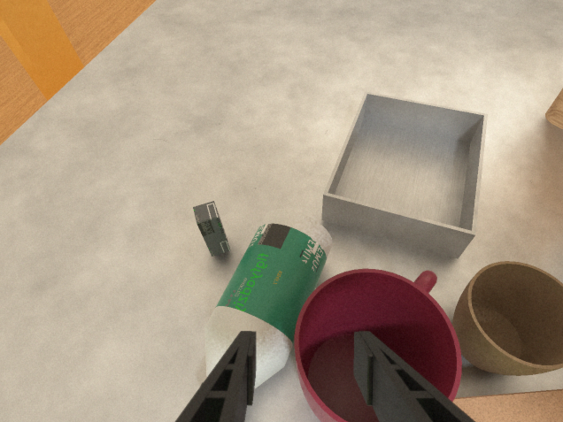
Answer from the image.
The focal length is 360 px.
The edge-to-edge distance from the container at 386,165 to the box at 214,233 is 90 millimetres.
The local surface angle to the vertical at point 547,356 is 9°.
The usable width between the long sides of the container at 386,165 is 118 millimetres.
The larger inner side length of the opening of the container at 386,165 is 144 millimetres.
